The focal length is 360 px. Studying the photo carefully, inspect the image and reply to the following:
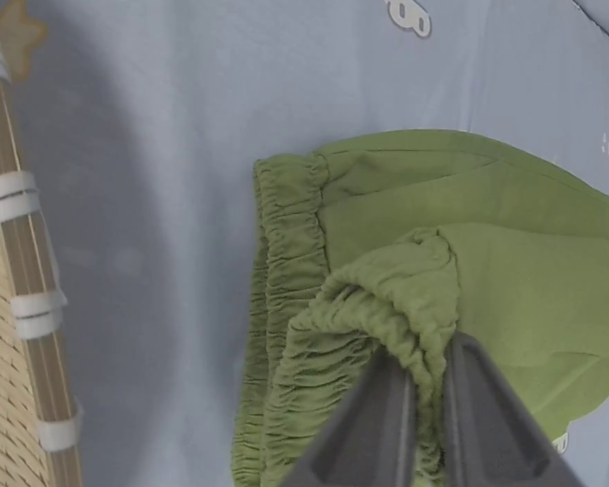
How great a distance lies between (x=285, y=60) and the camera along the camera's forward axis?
17.6 cm

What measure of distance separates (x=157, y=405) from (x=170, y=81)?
13.9cm

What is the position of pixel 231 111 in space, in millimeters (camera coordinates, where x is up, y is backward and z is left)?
(60, -167, 37)

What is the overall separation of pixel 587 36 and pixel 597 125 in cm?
16.2

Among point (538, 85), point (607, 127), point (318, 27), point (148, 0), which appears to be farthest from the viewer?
point (607, 127)

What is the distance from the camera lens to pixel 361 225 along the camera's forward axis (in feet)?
0.56

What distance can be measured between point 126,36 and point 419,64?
0.591ft

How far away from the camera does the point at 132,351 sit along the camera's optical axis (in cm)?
15.4

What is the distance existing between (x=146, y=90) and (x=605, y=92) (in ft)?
2.03

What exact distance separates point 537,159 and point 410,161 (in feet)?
0.53

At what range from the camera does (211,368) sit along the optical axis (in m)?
0.17

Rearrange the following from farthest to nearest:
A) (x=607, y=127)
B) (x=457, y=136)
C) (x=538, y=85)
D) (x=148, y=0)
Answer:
(x=607, y=127)
(x=538, y=85)
(x=457, y=136)
(x=148, y=0)

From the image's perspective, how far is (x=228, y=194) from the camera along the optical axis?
0.555 ft

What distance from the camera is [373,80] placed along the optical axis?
0.20 metres

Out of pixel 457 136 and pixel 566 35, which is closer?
pixel 457 136

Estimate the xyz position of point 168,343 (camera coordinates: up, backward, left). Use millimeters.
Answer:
(-43, -160, 59)

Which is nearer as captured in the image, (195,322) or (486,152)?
(195,322)

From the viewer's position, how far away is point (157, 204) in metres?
0.16

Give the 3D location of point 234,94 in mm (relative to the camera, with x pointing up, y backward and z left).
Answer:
(69, -167, 36)

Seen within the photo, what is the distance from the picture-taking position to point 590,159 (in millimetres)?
352

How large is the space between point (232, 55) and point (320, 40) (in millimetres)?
54

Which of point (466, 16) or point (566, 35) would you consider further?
point (566, 35)

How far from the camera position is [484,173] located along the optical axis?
0.731ft
